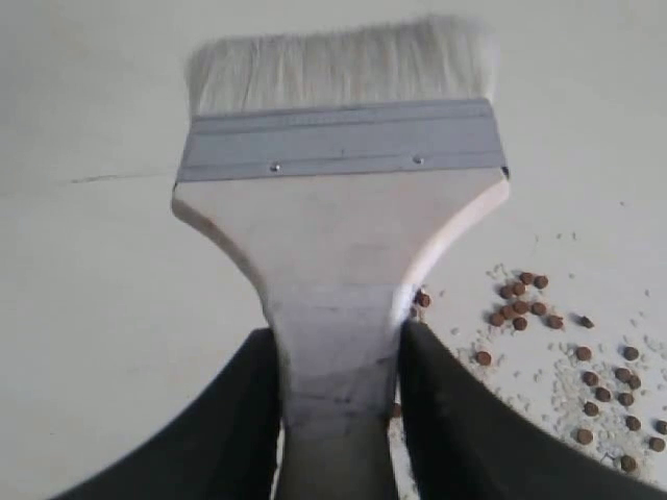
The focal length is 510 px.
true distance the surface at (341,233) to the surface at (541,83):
28.7 centimeters
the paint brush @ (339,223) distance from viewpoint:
11.3 centimeters
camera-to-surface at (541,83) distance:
34.5 centimeters
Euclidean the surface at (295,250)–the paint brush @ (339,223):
1.1 centimeters
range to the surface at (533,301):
29.8 centimeters
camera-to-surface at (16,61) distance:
30.1 centimeters
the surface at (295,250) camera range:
11.1 centimeters
